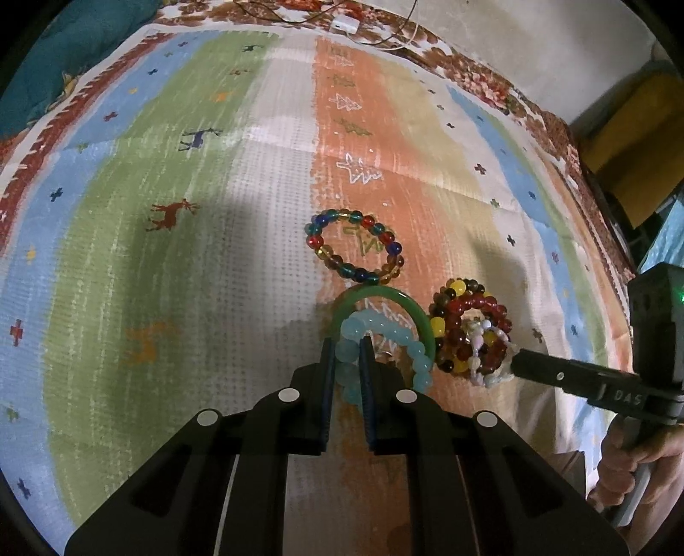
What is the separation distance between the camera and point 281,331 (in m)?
0.138

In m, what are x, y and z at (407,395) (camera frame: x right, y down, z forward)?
(0.019, 0.035, 0.074)

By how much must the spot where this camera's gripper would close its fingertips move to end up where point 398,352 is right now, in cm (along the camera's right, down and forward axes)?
(3.3, 0.9, 2.7)

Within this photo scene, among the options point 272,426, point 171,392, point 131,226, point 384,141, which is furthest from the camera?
point 384,141

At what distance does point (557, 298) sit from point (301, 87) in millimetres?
419

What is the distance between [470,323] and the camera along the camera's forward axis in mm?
188

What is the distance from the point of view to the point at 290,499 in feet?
0.327

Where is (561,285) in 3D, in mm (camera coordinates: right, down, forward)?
(318, 5, 292)

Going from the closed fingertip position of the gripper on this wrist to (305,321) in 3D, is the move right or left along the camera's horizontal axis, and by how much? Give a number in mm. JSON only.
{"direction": "left", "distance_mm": 23}

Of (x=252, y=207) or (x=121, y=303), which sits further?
(x=252, y=207)

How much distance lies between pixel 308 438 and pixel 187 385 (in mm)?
83

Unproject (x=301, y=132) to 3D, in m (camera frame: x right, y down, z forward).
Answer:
(-0.041, -0.137, 0.210)

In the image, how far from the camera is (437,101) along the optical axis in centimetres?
38.2

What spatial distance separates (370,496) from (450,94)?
0.669 meters

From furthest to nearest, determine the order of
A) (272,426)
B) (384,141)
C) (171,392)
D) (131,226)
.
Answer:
(384,141)
(131,226)
(171,392)
(272,426)

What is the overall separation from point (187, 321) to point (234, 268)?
4.1 centimetres

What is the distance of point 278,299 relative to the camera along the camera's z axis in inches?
5.71

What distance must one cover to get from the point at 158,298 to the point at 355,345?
4.33 inches

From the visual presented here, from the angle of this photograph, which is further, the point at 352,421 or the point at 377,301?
the point at 377,301

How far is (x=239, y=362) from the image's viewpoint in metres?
0.123

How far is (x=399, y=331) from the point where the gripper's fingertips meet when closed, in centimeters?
4.1

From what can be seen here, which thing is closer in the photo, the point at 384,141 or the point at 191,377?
the point at 191,377

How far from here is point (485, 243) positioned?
0.798 feet

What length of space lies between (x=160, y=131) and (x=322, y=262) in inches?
7.52

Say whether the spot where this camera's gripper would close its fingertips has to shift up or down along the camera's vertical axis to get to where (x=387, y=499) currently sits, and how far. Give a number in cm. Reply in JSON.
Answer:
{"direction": "down", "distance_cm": 9.5}

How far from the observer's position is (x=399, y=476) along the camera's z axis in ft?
0.410

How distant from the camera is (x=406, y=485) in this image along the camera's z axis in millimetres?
124
